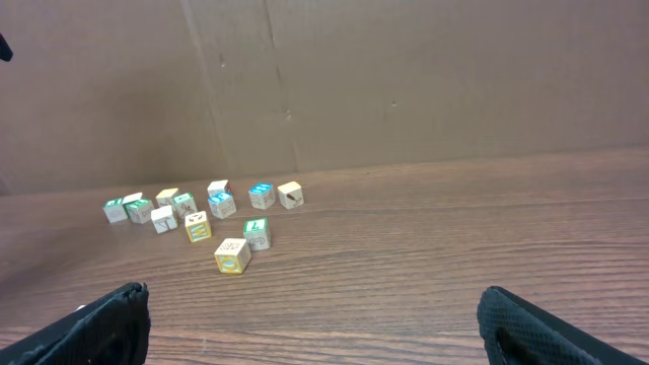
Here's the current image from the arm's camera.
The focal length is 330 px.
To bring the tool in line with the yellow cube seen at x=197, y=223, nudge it left.
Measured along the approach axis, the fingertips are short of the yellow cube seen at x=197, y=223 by 0.330 m.
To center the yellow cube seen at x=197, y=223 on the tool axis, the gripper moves 0.180 m left and 0.179 m down.
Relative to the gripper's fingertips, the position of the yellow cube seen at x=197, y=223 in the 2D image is higher.
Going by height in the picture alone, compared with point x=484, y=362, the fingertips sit higher.
